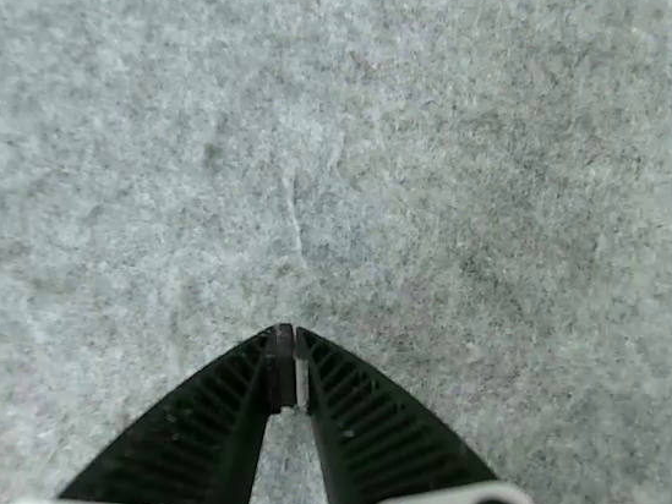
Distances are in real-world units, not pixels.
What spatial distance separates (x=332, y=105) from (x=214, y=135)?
31mm

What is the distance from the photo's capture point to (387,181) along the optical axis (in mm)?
146

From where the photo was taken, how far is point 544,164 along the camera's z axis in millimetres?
153

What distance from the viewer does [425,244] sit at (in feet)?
0.48

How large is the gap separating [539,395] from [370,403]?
0.229ft

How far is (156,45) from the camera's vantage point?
139 mm

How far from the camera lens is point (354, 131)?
14.5cm

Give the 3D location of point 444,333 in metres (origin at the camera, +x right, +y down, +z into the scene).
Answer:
(0.029, 0.021, 0.148)

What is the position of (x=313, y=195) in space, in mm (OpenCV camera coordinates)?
(-6, -15, 143)

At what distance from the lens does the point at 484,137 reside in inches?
5.92

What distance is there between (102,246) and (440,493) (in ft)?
0.32

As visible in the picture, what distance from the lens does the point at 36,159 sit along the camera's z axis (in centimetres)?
13.4

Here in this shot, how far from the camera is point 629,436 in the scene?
15.5 centimetres

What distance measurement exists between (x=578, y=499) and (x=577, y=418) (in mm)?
22

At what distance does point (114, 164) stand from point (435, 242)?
8.4cm

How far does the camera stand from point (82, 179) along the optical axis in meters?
0.14

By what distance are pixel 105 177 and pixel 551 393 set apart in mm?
129

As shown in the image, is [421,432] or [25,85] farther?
[25,85]

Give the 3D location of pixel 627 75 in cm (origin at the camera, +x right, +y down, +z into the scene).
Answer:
(8.0, -4.9, 15.7)

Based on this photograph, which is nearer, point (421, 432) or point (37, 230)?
point (421, 432)
